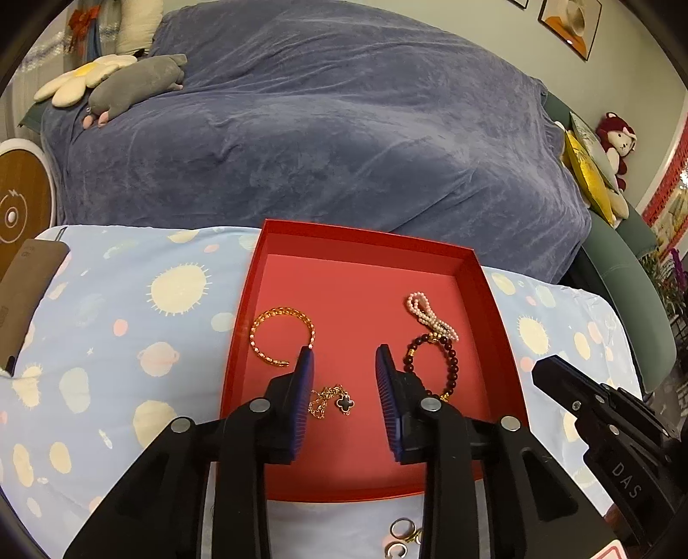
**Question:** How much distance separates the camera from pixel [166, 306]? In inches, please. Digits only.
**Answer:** 8.7

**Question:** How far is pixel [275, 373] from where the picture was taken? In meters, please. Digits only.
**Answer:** 0.210

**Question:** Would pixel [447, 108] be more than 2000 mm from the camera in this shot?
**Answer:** nope

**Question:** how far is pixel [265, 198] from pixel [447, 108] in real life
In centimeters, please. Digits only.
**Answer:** 80.4

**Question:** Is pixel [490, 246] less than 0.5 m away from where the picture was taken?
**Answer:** nope

